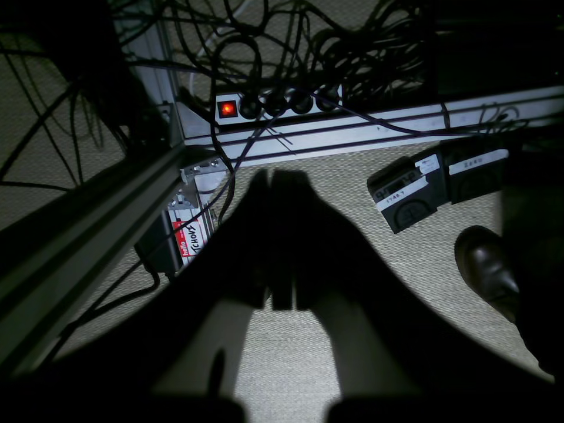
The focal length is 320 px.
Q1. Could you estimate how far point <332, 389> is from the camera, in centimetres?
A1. Approx. 86.1 centimetres.

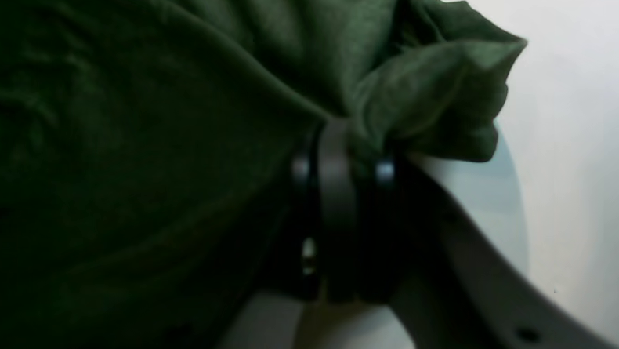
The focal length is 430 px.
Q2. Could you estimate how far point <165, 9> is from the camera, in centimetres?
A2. Approx. 28.3 centimetres.

